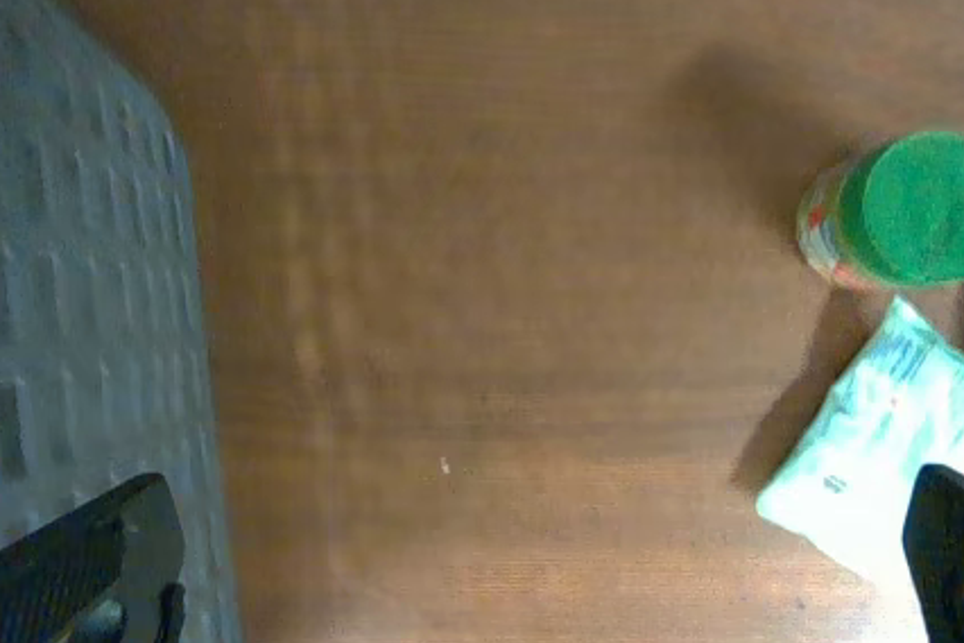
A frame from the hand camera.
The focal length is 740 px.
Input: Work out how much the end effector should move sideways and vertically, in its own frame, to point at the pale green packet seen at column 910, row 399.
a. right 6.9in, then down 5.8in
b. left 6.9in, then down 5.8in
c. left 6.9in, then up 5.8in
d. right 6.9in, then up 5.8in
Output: a
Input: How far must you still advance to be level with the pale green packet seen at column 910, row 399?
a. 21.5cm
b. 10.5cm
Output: a
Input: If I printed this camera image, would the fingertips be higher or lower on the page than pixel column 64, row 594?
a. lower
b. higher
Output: b
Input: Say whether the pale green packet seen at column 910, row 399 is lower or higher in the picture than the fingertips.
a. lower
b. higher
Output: b
